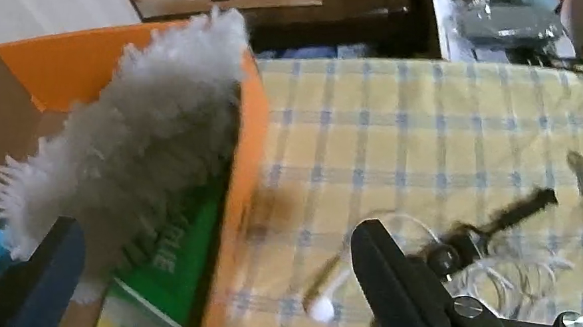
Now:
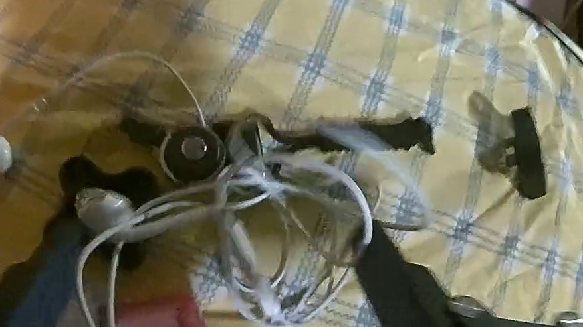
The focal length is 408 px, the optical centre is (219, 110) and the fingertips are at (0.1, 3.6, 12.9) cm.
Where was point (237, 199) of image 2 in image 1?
[475, 277]
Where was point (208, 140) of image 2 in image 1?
[450, 251]
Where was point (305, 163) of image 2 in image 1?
[500, 242]
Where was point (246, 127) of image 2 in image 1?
[464, 235]
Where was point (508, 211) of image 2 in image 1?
out of view
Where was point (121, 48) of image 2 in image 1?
[369, 214]
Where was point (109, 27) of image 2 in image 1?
[353, 202]
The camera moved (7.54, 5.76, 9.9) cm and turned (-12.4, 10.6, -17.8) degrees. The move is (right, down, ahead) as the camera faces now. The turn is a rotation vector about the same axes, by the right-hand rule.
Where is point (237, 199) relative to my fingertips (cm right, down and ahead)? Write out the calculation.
Match in image 1: (475, 277)
Lens distortion: too large to triangulate
Depth by eye ≈ 13.6 cm
Right of the camera = (x - centre x) × depth / focal length = (237 - 219) × 13.6 / 408 = 0.6 cm
Down from the camera = (y - centre y) × depth / focal length = (199 - 110) × 13.6 / 408 = 3.0 cm
From the fingertips = (right, down, depth) - fingertips = (0.6, 3.0, 13.6) - (0.1, 3.6, 12.9) = (0.5, -0.6, 0.7) cm
Is that point where the fingertips would close? maybe
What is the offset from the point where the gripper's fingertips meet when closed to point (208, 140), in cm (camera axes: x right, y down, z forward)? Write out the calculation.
Match in image 1: (450, 251)
Lens distortion: too large to triangulate
Depth by eye ≈ 14.3 cm
Right of the camera = (x - centre x) × depth / focal length = (208 - 219) × 14.3 / 408 = -0.4 cm
Down from the camera = (y - centre y) × depth / focal length = (140 - 110) × 14.3 / 408 = 1.1 cm
From the fingertips = (right, down, depth) - fingertips = (-0.4, 1.1, 14.3) - (0.1, 3.6, 12.9) = (-0.5, -2.5, 1.4) cm
Is that point where the fingertips would close? no
